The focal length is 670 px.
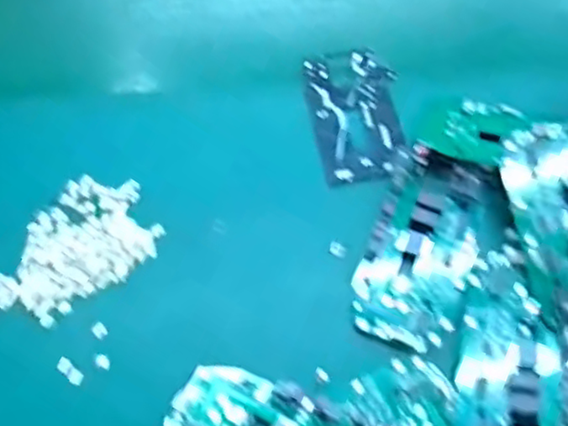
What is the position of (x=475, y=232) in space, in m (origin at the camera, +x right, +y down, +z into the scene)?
(0.086, 0.009, 0.301)

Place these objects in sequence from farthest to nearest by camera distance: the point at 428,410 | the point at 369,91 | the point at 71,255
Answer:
the point at 369,91, the point at 71,255, the point at 428,410

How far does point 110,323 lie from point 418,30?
220 mm

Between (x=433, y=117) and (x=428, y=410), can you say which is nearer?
(x=428, y=410)

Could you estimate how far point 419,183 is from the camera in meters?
0.307

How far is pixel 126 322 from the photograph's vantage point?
288mm

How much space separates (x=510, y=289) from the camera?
11.26 inches

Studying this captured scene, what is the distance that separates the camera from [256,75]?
34.5 cm

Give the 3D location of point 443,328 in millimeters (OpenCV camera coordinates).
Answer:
(67, 48, 282)

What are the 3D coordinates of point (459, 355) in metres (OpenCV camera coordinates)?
(0.072, 0.059, 0.276)

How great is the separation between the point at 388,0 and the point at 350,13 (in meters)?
0.025

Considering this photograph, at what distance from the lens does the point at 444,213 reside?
30.5 centimetres

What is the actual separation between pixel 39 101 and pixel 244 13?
4.67 inches

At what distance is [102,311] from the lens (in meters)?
0.291

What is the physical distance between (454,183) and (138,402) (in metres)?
0.167

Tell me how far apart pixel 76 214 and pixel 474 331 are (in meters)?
0.184

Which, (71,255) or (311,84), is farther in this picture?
(311,84)

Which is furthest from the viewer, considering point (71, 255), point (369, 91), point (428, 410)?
point (369, 91)

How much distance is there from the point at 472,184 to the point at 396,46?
9.3cm

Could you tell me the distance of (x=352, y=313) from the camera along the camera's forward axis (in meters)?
0.287

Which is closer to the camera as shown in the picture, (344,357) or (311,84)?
(344,357)

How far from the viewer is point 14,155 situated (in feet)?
1.119

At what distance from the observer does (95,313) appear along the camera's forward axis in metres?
0.290
